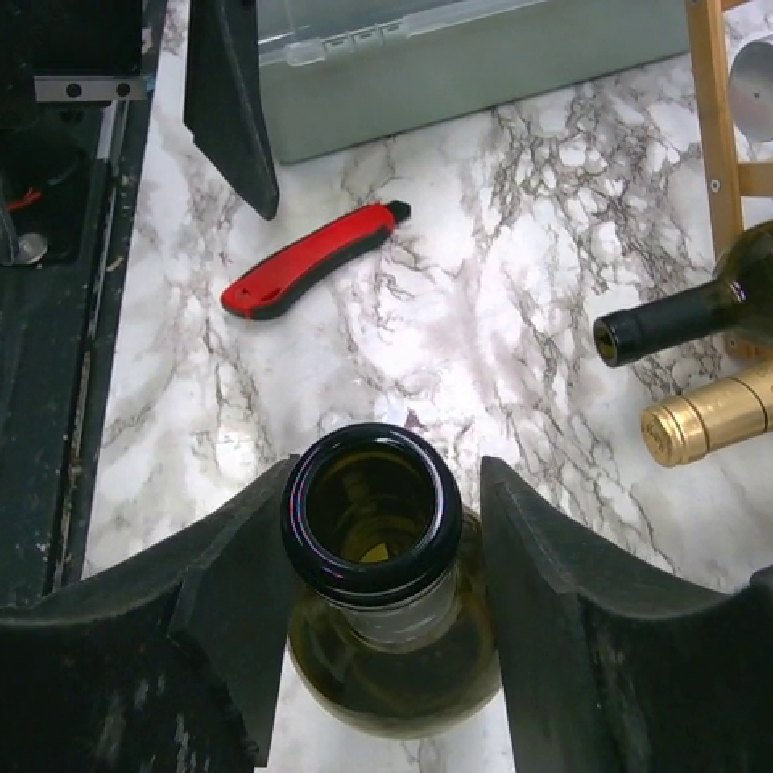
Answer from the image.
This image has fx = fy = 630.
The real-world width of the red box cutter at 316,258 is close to 32 mm.
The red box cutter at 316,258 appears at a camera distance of 456 mm.
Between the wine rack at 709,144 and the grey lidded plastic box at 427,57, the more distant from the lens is the grey lidded plastic box.
